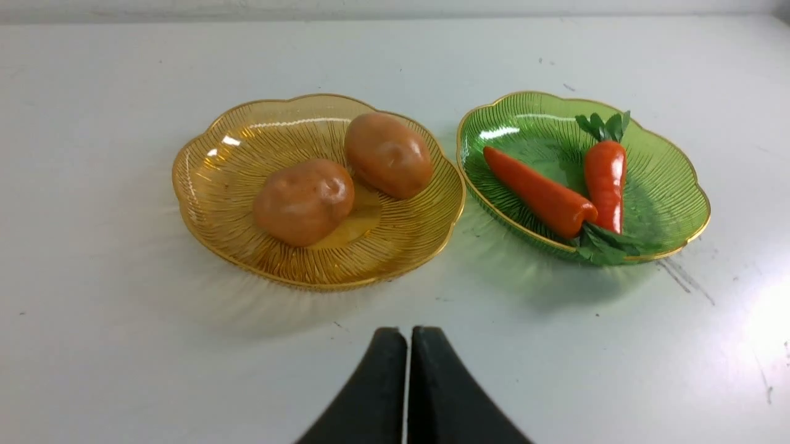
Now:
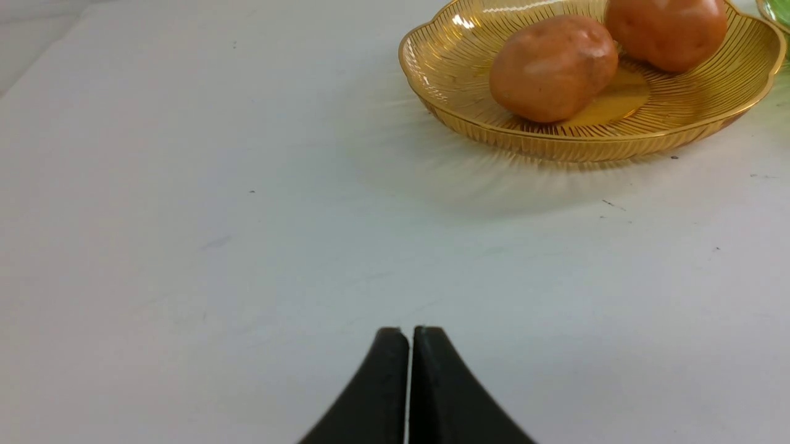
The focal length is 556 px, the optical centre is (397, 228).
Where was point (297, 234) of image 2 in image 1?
[69, 364]
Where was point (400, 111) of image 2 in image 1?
[174, 220]
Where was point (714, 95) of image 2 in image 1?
[424, 222]
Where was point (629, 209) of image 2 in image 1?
[352, 331]
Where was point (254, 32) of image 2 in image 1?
[18, 101]
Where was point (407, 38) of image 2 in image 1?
[180, 157]
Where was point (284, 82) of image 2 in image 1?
[53, 175]
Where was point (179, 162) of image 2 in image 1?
out of view
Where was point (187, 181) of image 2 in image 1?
out of view
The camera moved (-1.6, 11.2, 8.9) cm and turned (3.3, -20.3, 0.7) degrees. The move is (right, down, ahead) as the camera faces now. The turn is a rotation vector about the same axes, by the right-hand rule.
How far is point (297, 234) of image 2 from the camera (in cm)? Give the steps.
In image 1: (69, 364)
Lens distortion: small
With the camera's turn undone = (69, 364) rotated by (-3.3, 20.3, -0.7) degrees = (295, 382)
Shift in y = 382 − 234 = 148 px
Pixels from centre = 382 − 228 = 154 px
Depth = (focal length × move down − pixels from centre × move ahead) ÷ shift = (556 × 11.2 − 154 × 8.9) ÷ 148 = (6227.2 − 1370.6) ÷ 148 = 4856.6 ÷ 148 = 32.8 cm
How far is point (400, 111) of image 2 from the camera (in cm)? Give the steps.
In image 1: (174, 220)
Lens distortion: small
With the camera's turn undone = (174, 220) rotated by (-3.3, 20.3, -0.7) degrees = (382, 253)
Shift in y = 253 − 111 = 142 px
Pixels from centre = 253 − 228 = 25 px
Depth = (focal length × move down − pixels from centre × move ahead) ÷ shift = (556 × 11.2 − 25 × 8.9) ÷ 142 = (6227.2 − 222.5) ÷ 142 = 6004.7 ÷ 142 = 42.3 cm
